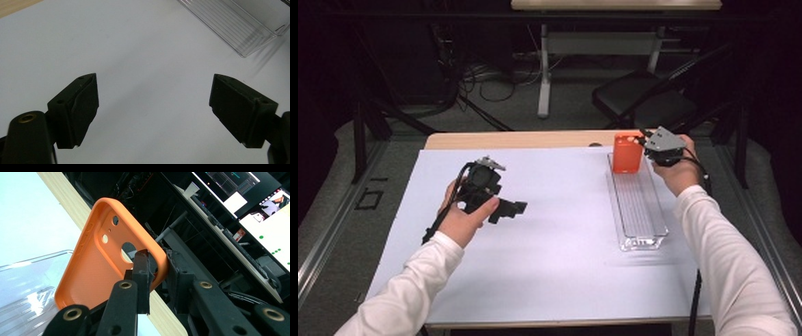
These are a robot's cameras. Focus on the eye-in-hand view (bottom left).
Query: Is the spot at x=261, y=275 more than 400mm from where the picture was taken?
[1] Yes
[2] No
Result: 1
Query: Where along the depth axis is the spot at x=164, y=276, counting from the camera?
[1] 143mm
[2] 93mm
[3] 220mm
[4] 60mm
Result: 2
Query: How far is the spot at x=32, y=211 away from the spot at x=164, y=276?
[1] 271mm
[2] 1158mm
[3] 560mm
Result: 1
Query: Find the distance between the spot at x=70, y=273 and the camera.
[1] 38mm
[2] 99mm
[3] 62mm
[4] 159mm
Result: 4
